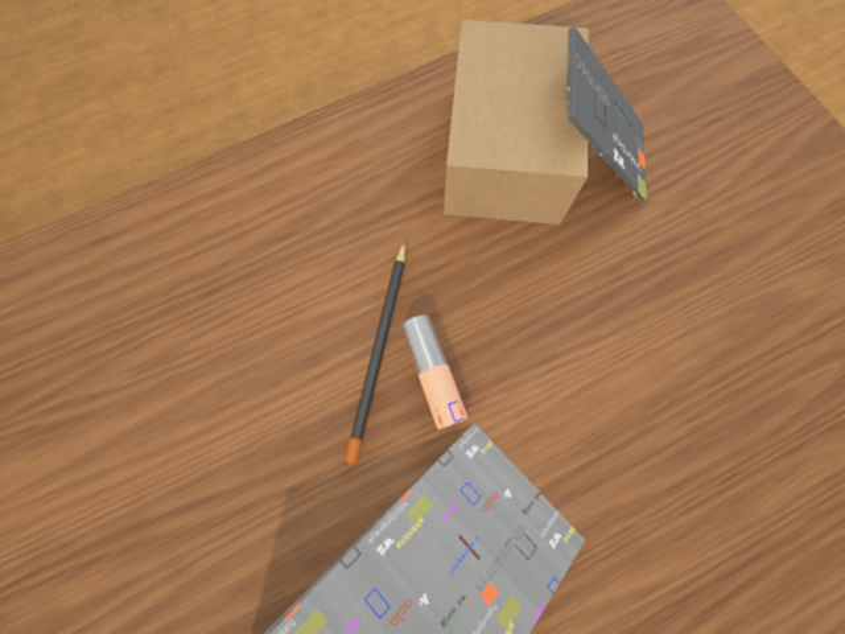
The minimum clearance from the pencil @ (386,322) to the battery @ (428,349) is 0.8 cm.
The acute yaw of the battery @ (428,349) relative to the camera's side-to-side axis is 70°.
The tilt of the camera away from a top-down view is 16°.
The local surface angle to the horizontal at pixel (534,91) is 0°.
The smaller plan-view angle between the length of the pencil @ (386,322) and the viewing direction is 15°.
